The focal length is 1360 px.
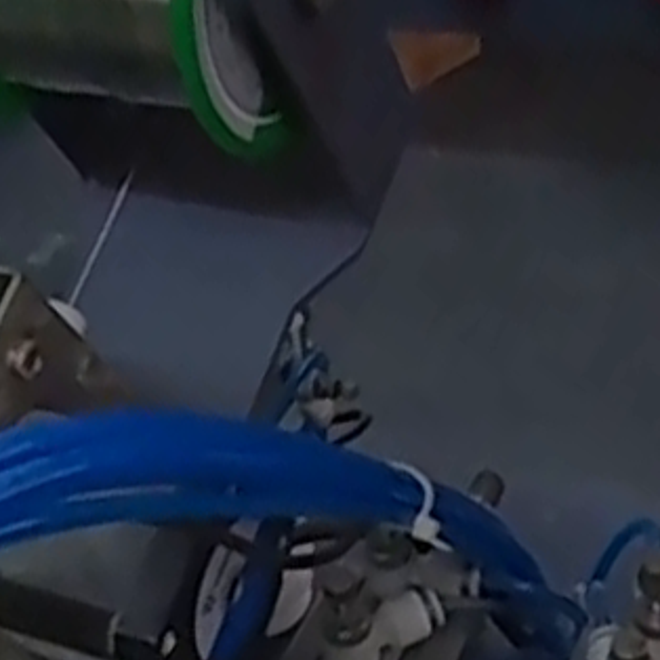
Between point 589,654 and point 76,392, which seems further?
point 589,654

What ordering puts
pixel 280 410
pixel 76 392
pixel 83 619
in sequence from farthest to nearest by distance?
pixel 280 410
pixel 76 392
pixel 83 619

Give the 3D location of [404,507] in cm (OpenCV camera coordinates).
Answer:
(1.6, 3.7, 28.4)

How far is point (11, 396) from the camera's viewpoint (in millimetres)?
267

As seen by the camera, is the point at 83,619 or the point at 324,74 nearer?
the point at 83,619

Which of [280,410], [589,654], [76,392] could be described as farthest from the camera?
[280,410]

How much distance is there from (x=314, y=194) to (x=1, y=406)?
91mm

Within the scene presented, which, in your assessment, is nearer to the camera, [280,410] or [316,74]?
[316,74]

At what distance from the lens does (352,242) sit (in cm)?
32.3

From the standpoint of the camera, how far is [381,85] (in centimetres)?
31.3

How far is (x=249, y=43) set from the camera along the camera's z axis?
0.278 m

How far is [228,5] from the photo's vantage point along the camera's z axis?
0.880 feet

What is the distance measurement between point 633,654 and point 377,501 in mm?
68

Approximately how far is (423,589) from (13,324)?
13.5 cm

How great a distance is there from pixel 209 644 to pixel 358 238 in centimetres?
10.9

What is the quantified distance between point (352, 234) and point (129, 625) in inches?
4.54

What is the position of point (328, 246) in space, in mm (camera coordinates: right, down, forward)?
(0, -20, 324)

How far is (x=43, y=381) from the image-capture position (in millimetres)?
273

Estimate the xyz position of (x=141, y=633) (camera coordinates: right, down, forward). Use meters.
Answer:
(-0.034, 0.055, 0.244)

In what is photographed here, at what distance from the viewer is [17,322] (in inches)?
10.50

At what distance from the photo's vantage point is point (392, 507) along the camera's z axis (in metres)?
0.281

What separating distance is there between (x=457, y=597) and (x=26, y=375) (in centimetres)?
13.4

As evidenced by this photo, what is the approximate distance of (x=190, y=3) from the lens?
0.850ft
